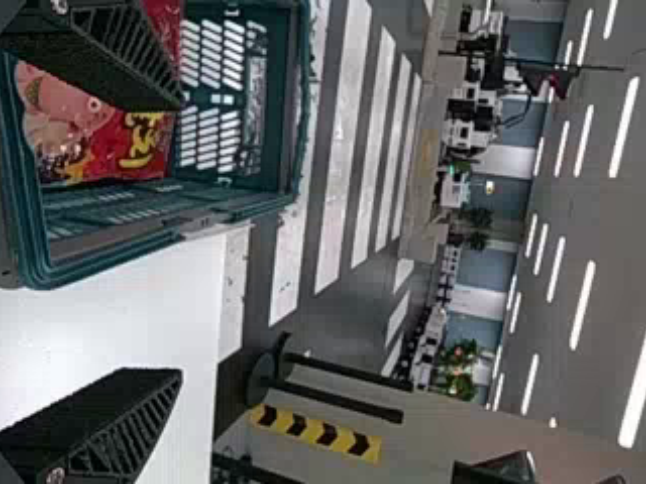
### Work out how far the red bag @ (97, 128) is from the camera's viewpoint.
34.2 cm.

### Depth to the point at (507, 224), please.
1242.9 cm.

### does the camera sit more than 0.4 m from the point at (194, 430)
Yes.

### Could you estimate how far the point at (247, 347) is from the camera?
247.7 cm.

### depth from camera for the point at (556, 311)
737.9 cm.

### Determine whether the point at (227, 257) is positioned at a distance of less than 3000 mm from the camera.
Yes.

